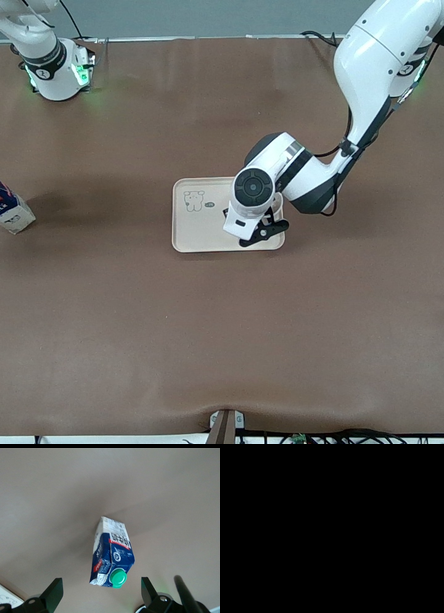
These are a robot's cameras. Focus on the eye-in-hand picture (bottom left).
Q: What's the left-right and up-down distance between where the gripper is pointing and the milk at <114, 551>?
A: right: 0.020 m, up: 0.011 m
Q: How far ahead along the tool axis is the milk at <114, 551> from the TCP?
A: 0.090 m
